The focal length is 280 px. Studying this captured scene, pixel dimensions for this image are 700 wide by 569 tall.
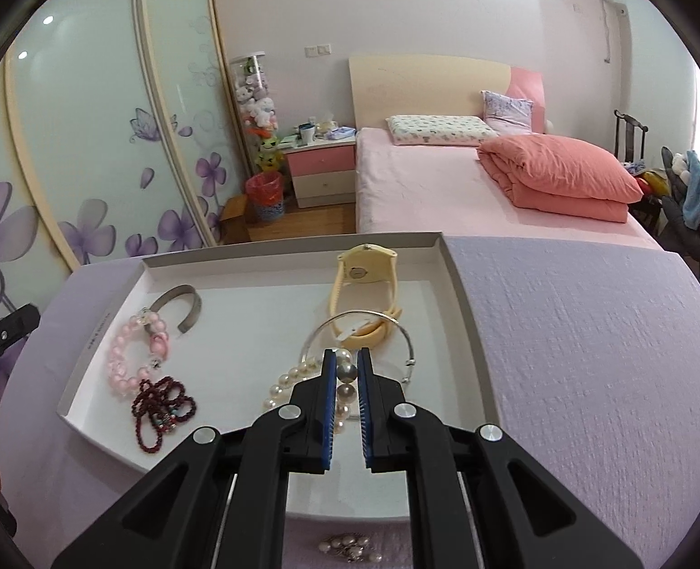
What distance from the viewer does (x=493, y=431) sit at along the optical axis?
0.07 meters

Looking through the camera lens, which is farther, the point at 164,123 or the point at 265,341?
the point at 164,123

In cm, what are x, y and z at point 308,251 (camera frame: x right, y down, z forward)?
(-3.7, -3.0, 24.9)

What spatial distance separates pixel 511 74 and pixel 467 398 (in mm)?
2287

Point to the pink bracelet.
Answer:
(127, 351)

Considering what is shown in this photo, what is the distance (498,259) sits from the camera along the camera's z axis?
0.25 meters

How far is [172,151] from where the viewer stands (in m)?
1.09

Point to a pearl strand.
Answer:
(294, 378)

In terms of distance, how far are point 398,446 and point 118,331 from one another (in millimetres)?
293

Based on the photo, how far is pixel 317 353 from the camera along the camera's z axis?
0.630 ft

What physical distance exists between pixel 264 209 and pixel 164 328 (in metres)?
1.68

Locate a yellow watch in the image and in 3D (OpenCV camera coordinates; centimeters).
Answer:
(366, 274), at (1.3, -0.8, 22.5)

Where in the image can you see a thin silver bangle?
[406,351]

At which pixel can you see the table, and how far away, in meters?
(573, 356), 0.159 meters

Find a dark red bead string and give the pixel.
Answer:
(163, 405)

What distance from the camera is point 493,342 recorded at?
0.600 feet

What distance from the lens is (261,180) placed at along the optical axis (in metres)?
1.79

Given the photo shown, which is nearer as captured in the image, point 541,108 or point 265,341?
point 265,341

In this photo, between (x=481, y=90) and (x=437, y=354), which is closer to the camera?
(x=437, y=354)

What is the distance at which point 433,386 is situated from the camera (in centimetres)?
16.4

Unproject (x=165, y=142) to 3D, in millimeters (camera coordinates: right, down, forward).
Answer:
(-927, -718, 1041)

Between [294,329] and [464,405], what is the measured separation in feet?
0.44

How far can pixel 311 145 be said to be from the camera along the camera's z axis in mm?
1604
